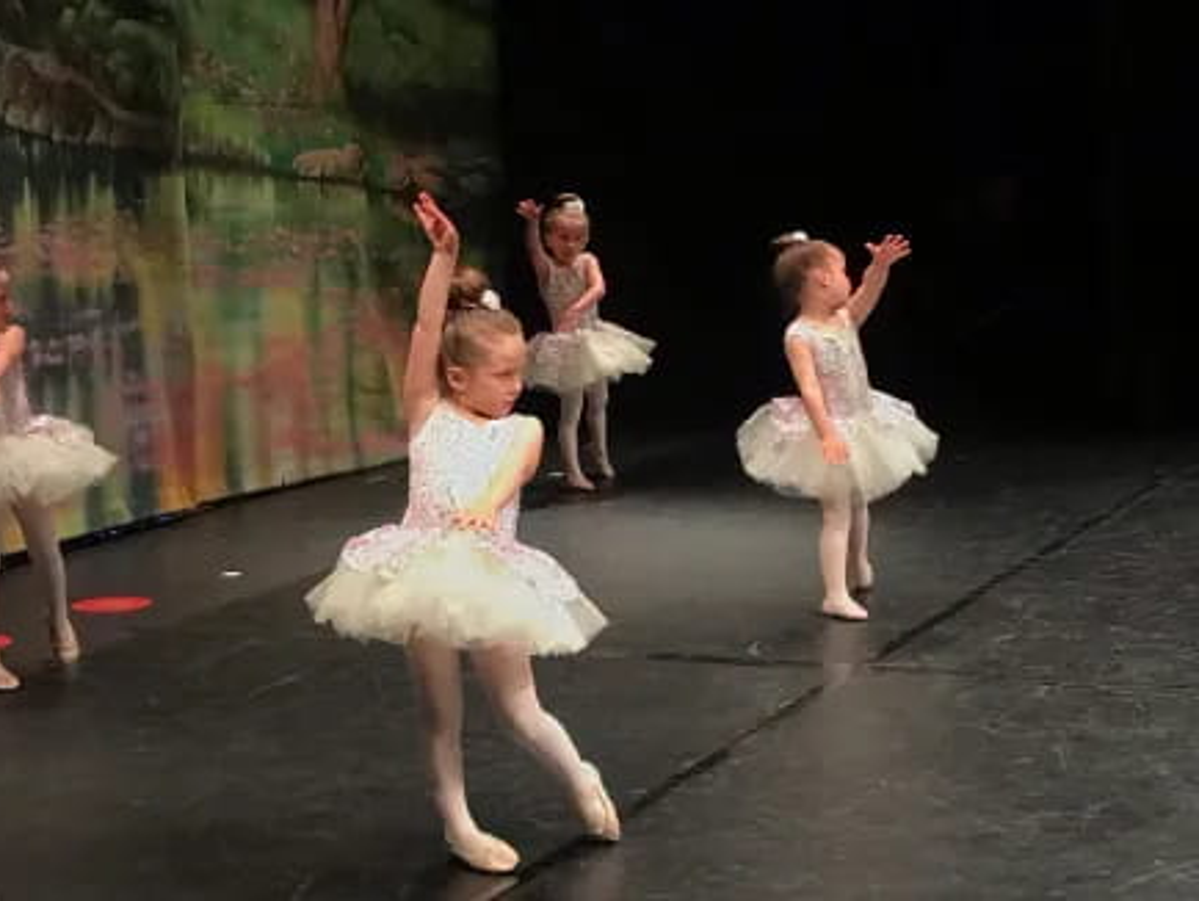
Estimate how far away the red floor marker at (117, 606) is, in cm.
645.7
